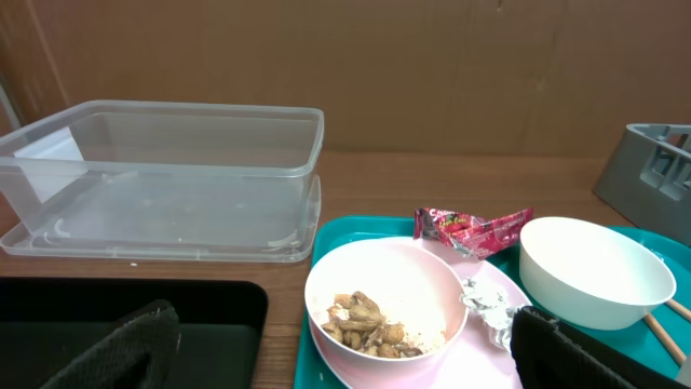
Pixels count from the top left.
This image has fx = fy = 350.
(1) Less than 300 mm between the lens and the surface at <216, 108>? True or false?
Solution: False.
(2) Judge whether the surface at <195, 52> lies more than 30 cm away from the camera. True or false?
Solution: True.
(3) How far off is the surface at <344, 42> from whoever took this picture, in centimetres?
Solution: I'd say 55.1 cm.
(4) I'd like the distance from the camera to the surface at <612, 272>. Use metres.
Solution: Roughly 0.333 m from the viewpoint.
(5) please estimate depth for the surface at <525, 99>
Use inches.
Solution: About 23.4 in.
